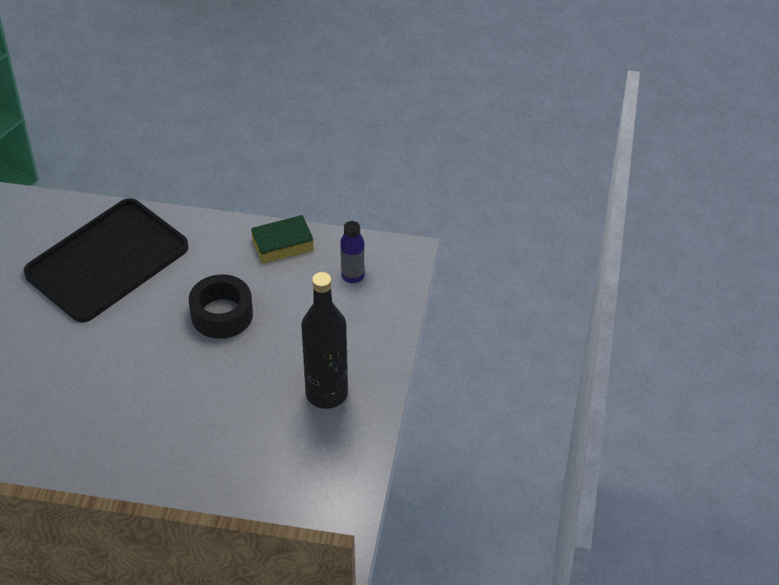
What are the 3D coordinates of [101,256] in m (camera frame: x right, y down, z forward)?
(-0.552, -0.069, 2.948)

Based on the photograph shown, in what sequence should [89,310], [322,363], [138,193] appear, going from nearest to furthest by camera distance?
[322,363] → [89,310] → [138,193]

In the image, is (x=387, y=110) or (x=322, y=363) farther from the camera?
(x=387, y=110)

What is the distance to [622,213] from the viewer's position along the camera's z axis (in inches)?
94.06

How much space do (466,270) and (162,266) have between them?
120.5 centimetres

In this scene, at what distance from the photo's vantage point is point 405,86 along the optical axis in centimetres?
442.1

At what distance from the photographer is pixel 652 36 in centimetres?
457.0

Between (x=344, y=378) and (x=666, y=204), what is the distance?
169.1 centimetres

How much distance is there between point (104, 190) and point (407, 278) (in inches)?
58.38

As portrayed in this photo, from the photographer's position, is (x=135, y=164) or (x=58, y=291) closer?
(x=58, y=291)

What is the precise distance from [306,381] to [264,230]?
0.393m

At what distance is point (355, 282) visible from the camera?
114.48 inches

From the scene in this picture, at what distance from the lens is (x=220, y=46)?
4534 millimetres

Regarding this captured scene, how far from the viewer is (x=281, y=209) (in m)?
4.096

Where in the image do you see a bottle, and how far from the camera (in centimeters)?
(352, 253), 284.6 centimeters

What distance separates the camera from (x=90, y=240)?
297.6 centimetres

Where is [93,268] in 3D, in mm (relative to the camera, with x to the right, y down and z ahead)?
(-564, -46, 2927)

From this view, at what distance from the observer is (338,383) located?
2.673 m

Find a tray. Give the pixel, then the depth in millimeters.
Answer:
(106,260), 2942 millimeters
